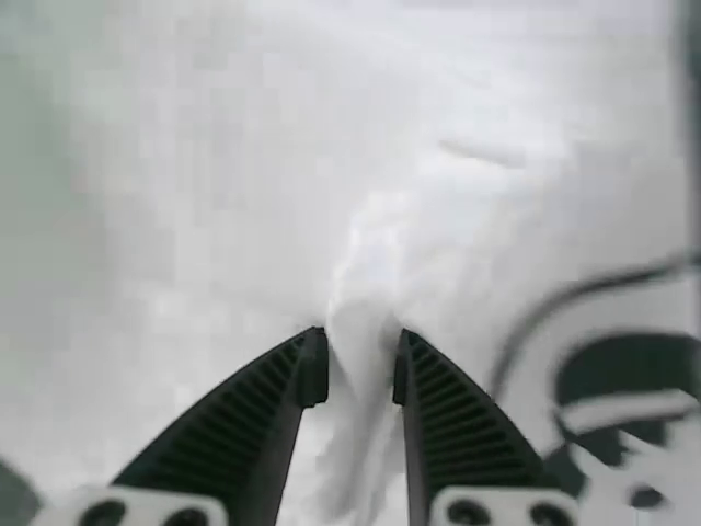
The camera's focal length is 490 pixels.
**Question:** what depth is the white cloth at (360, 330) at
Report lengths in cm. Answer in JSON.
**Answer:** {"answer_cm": 12.2}

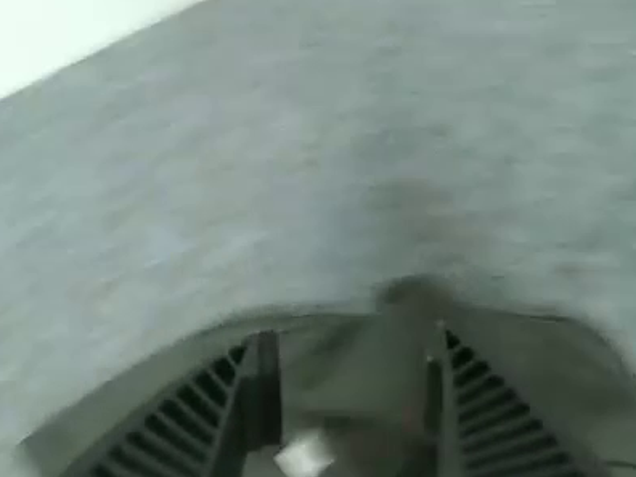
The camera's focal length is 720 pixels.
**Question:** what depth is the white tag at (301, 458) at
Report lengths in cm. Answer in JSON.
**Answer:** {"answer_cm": 33.8}

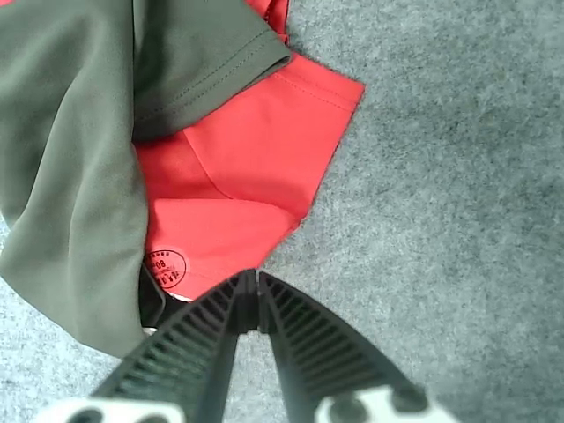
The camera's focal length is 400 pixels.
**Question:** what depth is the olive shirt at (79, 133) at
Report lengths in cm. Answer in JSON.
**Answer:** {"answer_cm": 20.2}

